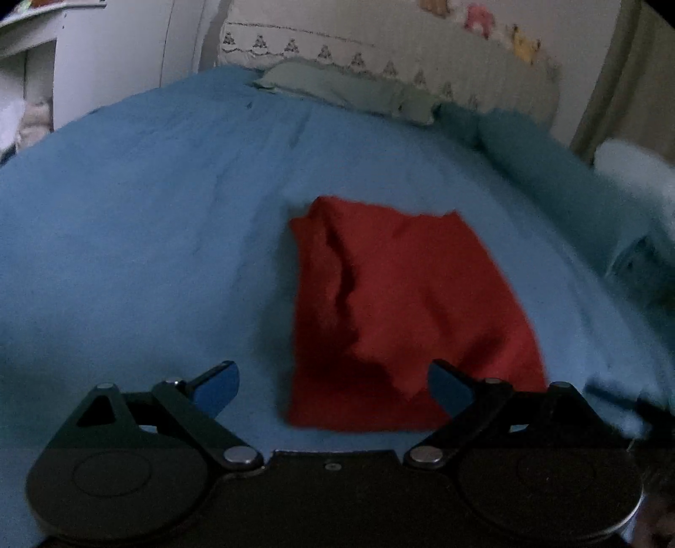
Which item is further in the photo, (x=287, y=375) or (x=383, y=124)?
(x=383, y=124)

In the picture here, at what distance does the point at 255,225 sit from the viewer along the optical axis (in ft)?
1.020

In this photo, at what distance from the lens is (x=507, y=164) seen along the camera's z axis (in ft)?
3.016

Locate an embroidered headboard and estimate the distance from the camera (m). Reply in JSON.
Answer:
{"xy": [380, 47], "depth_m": 1.131}

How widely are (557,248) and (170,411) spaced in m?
0.700

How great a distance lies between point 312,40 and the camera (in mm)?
1091

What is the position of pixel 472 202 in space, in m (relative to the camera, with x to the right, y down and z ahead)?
(0.260, -0.164, 0.551)

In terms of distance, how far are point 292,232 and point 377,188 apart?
7.88 inches

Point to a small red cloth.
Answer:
(405, 312)

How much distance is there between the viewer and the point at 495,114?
3.445ft

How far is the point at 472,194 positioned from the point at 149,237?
1.955 ft

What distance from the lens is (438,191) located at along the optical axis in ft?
1.758

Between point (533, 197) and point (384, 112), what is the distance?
0.605 meters

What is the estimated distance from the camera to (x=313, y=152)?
0.489m

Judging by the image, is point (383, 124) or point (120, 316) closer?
point (120, 316)

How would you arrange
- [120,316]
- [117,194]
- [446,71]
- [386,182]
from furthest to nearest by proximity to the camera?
[446,71] → [386,182] → [117,194] → [120,316]

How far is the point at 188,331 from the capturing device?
20.5cm

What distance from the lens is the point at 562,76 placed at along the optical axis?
118.6 cm

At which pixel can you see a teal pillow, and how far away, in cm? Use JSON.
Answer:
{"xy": [540, 165], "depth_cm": 77.5}

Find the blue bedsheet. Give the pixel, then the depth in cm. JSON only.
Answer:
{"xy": [148, 253], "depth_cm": 23.9}

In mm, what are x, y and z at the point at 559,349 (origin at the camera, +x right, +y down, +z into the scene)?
(269, 76, 302)
